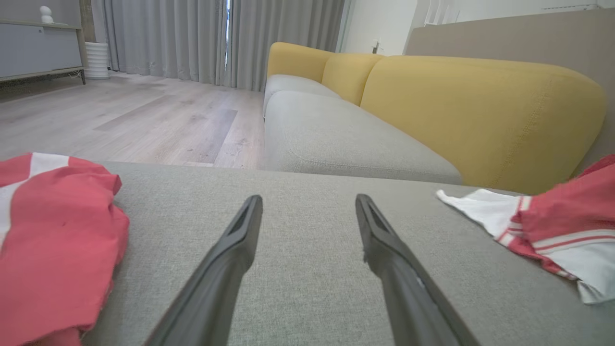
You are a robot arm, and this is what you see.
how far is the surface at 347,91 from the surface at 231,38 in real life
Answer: roughly 2.16 metres
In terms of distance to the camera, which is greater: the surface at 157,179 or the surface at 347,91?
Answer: the surface at 347,91
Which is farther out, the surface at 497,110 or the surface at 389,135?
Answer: the surface at 389,135
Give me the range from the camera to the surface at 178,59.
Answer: roughly 3.02 metres
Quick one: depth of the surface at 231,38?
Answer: roughly 3.02 metres
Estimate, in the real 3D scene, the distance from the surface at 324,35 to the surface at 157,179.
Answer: roughly 3.53 metres
